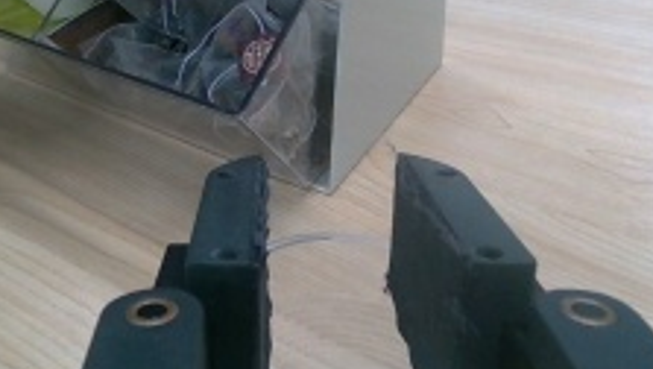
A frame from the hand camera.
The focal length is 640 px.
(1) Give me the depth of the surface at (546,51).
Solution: 38.3 cm
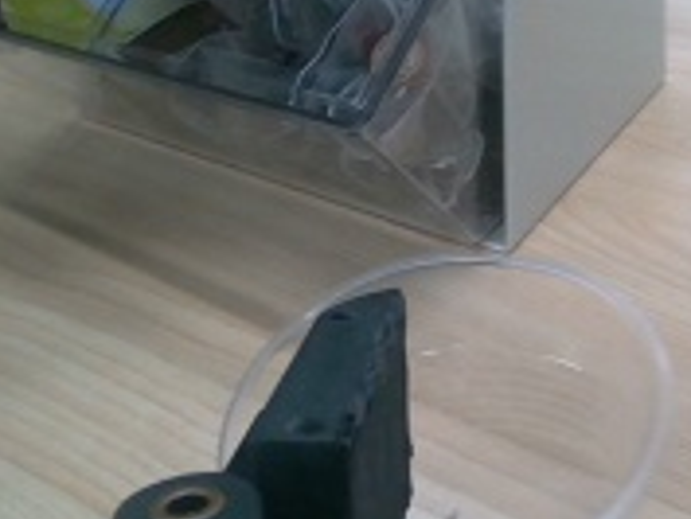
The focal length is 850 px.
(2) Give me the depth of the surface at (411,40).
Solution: 23.5 cm
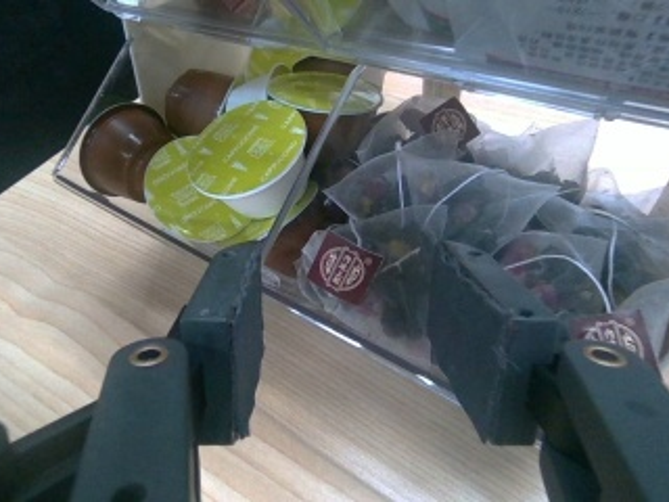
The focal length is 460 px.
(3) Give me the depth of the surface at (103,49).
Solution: 99.0 cm
